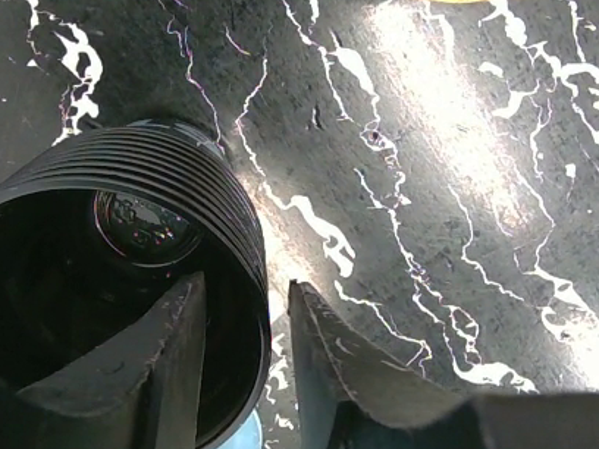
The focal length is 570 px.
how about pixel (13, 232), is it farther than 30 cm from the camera no
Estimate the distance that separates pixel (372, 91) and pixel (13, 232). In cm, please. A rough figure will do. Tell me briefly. About 17 cm, straight-line.
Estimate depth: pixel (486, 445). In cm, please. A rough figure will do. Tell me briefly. Looks like 4 cm.
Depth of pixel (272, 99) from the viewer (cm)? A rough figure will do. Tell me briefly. 27 cm, roughly.
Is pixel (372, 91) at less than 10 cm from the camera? no
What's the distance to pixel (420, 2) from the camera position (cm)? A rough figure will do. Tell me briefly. About 26 cm from the camera.
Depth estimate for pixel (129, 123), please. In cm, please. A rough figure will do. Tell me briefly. Around 27 cm.
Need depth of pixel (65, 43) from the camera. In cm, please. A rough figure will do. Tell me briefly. About 25 cm.
